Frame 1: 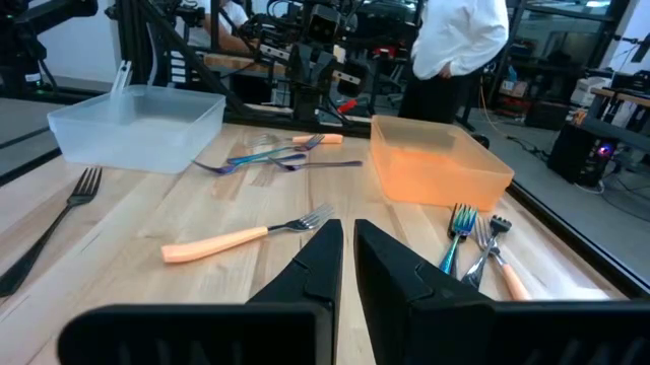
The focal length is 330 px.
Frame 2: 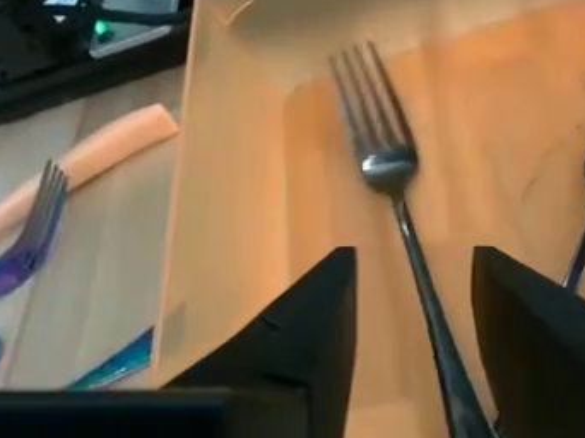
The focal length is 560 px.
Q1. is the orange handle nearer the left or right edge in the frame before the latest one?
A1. Left

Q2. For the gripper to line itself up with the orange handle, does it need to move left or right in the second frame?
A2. Left

